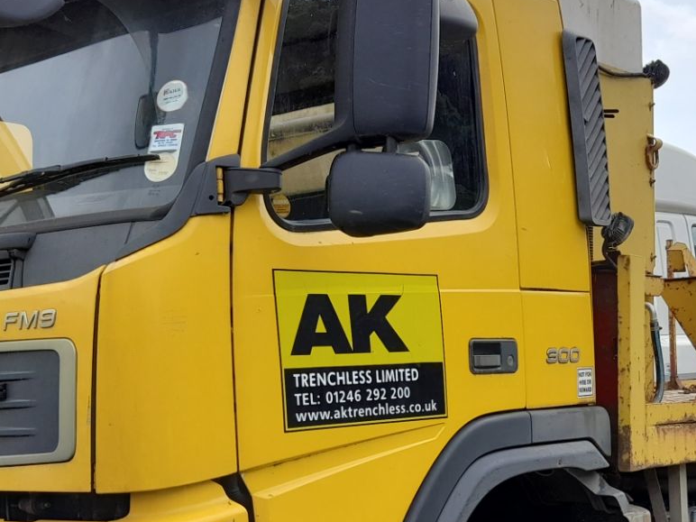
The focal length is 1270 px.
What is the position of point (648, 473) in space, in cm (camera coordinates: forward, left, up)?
(440, -107, -75)

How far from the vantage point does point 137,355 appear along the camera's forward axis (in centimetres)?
296

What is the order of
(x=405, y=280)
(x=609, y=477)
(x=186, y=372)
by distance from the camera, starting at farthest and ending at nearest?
(x=609, y=477)
(x=405, y=280)
(x=186, y=372)

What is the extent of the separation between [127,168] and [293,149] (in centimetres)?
41

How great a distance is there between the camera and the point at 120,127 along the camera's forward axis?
3.34m

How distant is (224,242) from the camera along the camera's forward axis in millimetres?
3131

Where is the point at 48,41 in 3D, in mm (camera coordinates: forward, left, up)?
(3603, 790, 576)

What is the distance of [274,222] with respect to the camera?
327 centimetres

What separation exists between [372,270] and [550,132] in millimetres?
998

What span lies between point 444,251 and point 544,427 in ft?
2.18

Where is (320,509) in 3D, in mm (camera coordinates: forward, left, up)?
(3191, 71, -628)

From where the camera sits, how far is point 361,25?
321 centimetres

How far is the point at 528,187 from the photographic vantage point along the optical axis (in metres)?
4.00

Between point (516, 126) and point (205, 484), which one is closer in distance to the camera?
point (205, 484)

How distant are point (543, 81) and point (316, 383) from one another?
4.78ft

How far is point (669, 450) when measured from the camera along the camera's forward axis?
14.1ft

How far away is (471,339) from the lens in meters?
3.70

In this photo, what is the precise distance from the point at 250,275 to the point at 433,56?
73 centimetres

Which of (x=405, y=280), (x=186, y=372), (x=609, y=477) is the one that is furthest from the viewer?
(x=609, y=477)

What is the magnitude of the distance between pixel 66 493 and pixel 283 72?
1187 mm

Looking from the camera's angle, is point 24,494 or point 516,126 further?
point 516,126

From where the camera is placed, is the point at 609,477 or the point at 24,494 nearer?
the point at 24,494

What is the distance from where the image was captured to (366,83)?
318cm
